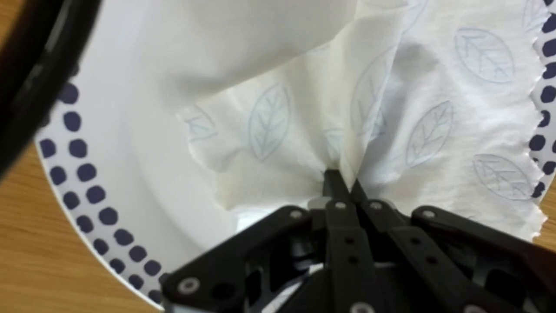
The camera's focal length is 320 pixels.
1. Please verify whether the lens is less than 90mm from the white plate seen at x=174, y=234.
A. Yes
B. No
B
2. Please verify whether the lens is less than 100mm from the white napkin seen at x=269, y=126.
A. Yes
B. No
B
3. Please verify whether the lens is less than 200mm from point x=456, y=71.
A. No
B. Yes
B
4. Please verify whether the lens is less than 300mm from point x=431, y=108.
A. Yes
B. No
A
5. Please verify whether the lens is less than 260mm from point x=327, y=205.
A. Yes
B. No
A
6. Please verify whether the lens is less than 200mm from point x=181, y=287.
A. No
B. Yes
B
7. Depth estimate for point x=243, y=247, please.
A. 197mm
B. 758mm
C. 387mm
D. 101mm
D
